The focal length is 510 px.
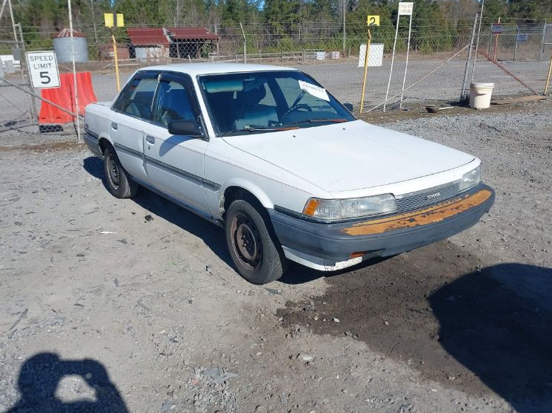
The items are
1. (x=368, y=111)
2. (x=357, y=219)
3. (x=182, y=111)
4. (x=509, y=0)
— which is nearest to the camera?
(x=357, y=219)

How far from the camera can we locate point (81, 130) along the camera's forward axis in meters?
11.3

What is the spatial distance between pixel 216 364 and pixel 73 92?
957 cm

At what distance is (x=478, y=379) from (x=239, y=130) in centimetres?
274

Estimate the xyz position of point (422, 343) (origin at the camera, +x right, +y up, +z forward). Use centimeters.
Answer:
(101, -94, 353)

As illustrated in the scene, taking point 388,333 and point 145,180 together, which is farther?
point 145,180

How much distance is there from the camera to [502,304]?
400cm

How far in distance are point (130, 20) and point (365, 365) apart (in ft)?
180

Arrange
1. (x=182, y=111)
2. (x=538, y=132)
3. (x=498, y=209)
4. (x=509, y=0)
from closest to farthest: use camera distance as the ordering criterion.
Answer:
(x=182, y=111)
(x=498, y=209)
(x=538, y=132)
(x=509, y=0)

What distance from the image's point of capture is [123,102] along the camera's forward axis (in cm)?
608

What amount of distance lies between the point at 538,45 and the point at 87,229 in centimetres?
3854

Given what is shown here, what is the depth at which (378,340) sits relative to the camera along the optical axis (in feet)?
11.8

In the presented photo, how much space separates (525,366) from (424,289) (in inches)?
43.5

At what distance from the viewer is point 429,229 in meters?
3.78

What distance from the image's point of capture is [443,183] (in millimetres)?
3968

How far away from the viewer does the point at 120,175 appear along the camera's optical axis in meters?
6.38

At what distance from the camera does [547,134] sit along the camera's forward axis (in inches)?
404

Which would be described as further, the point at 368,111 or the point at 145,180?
the point at 368,111

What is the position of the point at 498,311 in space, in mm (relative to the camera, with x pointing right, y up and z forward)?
(1684, -796, 3885)

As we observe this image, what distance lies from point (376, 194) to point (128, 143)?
3264 mm

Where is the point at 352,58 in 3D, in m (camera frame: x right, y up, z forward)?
(4.76, 9.19, 31.41)

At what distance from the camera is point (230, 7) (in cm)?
6737

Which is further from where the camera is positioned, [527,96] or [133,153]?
[527,96]
